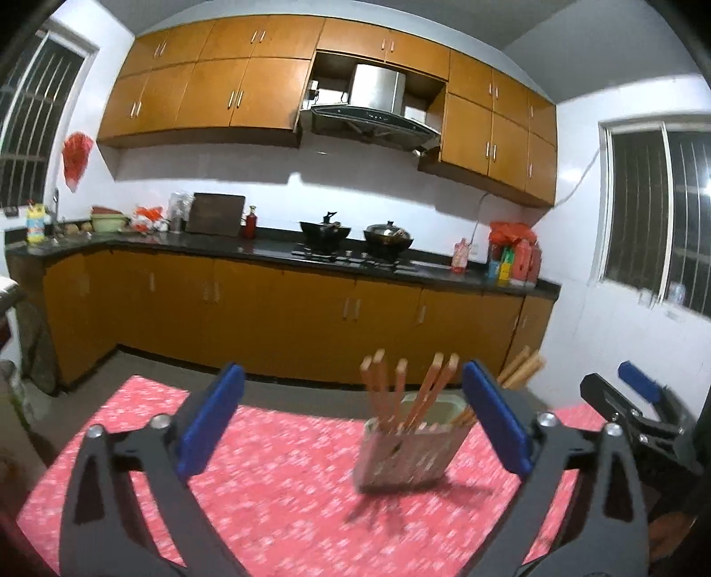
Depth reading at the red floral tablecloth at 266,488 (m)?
About 0.29 meters
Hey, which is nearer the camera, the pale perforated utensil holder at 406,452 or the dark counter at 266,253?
The pale perforated utensil holder
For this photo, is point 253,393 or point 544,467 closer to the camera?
Point 544,467
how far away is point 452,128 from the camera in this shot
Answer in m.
About 1.49 meters
